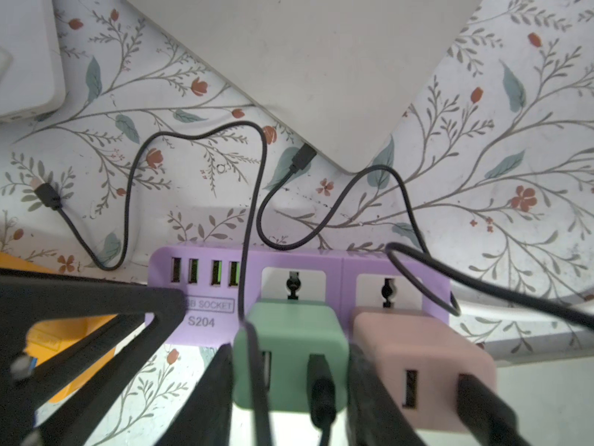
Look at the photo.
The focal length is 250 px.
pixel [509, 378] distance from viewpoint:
15 cm
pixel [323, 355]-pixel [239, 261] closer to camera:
Pixel [323, 355]
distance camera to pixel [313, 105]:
15 cm
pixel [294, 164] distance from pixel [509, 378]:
17 cm
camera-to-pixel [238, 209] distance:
16 cm
